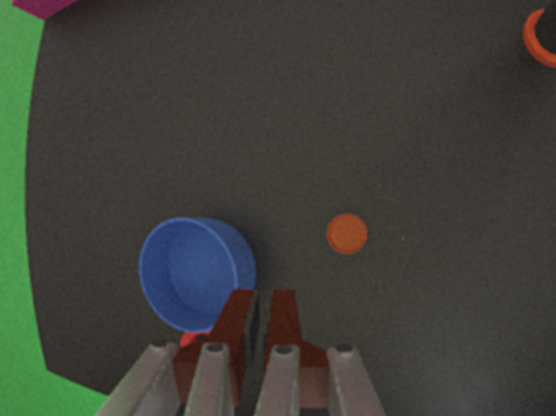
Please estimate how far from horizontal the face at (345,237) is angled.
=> 0 deg
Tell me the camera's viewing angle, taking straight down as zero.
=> 18 deg
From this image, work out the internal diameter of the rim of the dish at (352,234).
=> 5.0cm
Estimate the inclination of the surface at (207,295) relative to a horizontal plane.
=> 0 deg
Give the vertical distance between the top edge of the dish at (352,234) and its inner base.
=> 0.8cm
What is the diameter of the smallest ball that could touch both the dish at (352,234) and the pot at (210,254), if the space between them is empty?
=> 11.4cm
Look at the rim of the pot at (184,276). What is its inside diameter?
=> 15.4cm
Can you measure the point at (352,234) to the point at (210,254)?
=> 21.4cm
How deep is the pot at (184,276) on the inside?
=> 6.7cm
